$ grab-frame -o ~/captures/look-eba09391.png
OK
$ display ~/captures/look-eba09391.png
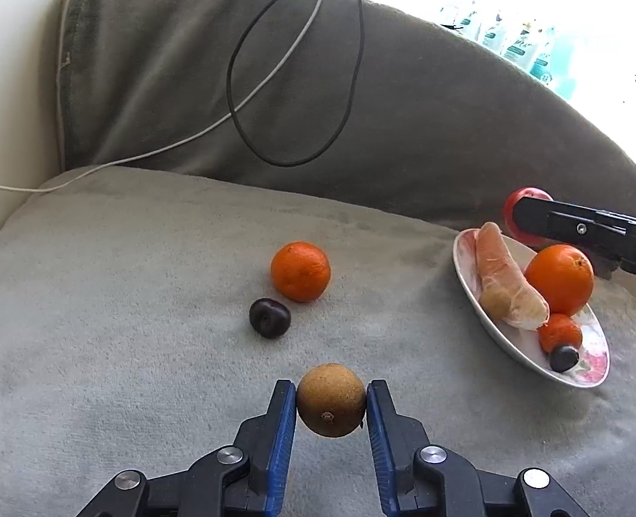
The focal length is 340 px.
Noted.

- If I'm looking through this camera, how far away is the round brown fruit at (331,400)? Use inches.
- 4.1in
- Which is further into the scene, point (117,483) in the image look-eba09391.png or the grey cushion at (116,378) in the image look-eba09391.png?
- the grey cushion at (116,378) in the image look-eba09391.png
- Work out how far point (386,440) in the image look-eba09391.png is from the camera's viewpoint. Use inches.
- 3.0in
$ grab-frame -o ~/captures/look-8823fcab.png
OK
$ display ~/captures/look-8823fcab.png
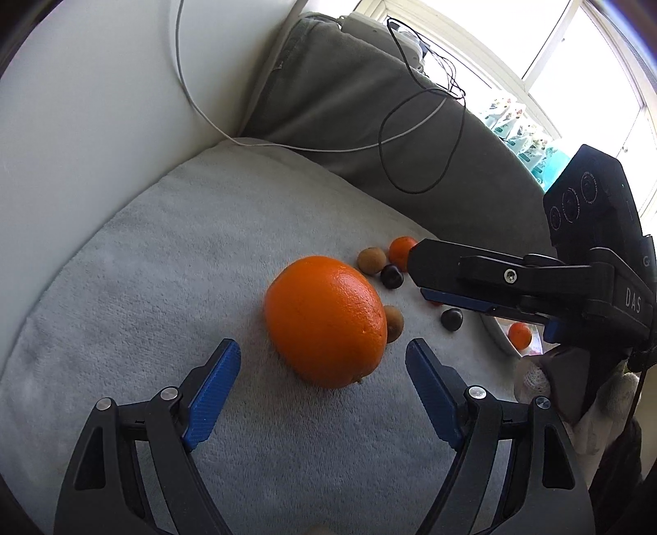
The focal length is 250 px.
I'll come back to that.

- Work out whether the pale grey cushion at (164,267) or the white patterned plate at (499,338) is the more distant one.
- the white patterned plate
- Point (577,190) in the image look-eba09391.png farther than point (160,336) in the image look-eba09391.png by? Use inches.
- 7.1in
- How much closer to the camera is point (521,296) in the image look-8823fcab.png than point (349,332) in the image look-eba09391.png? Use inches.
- 5.4in
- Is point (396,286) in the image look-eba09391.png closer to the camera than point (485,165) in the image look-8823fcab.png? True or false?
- true
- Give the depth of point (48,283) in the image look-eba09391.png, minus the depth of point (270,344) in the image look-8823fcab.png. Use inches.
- 1.1in
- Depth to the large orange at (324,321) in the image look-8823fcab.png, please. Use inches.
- 4.3in
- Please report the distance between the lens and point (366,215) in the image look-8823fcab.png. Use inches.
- 11.6in
